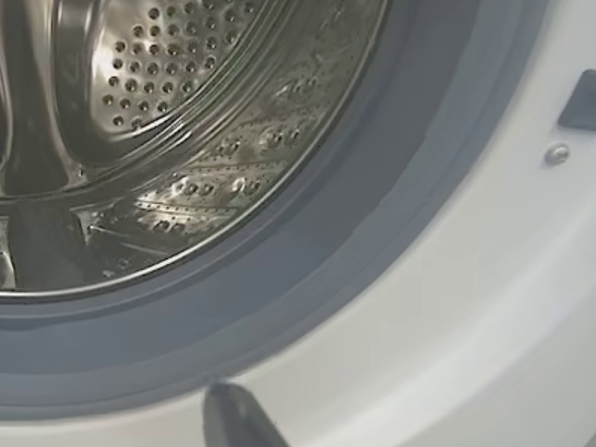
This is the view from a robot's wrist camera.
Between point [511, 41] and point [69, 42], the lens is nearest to point [511, 41].
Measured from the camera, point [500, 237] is 348 mm away.
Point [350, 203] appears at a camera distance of 324 mm.
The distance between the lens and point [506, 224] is 346 mm.
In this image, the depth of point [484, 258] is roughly 352 mm.
